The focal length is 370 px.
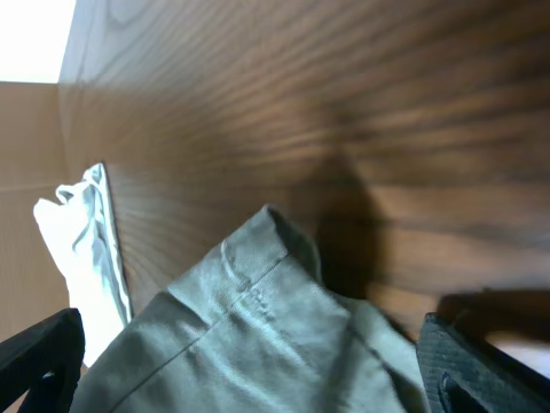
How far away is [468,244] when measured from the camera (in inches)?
3.53

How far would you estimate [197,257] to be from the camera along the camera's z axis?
0.226m

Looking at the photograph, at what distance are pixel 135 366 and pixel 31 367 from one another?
0.032m

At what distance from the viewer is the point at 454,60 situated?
87 mm

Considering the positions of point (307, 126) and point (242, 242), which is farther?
point (307, 126)

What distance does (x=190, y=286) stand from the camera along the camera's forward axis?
0.358 feet

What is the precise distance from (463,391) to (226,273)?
0.209ft

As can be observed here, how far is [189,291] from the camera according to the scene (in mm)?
109

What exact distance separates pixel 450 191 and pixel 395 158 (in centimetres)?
1.7

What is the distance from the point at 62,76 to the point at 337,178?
0.704 meters

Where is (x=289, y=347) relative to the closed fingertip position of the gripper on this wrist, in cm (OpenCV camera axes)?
(1.0, 0.4, 0.8)

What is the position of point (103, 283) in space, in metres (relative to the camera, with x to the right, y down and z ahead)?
(-0.188, 0.085, 0.396)

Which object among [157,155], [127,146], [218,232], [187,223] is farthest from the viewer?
[127,146]

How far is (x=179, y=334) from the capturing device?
4.03 inches

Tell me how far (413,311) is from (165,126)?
0.647 ft

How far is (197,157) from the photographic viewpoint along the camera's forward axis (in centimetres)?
20.7

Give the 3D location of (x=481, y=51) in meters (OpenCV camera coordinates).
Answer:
(0.044, -0.033, 0.082)

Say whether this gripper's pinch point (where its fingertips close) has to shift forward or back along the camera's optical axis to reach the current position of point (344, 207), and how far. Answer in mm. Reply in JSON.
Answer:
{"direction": "forward", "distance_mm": 26}

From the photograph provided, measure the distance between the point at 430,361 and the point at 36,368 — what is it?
8.9cm

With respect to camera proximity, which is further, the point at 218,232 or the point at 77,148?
the point at 77,148

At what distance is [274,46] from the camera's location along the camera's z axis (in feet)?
0.458

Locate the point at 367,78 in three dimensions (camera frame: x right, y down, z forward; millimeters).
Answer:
(26, -36, 107)

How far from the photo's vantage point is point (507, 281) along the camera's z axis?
0.084 meters

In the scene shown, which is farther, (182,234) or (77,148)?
(77,148)

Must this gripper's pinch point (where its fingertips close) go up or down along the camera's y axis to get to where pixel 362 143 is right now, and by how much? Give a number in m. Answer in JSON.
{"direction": "up", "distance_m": 0.053}

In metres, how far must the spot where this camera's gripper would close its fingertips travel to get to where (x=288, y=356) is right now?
0.015

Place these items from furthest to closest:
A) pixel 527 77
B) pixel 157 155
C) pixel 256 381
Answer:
pixel 157 155 > pixel 256 381 > pixel 527 77
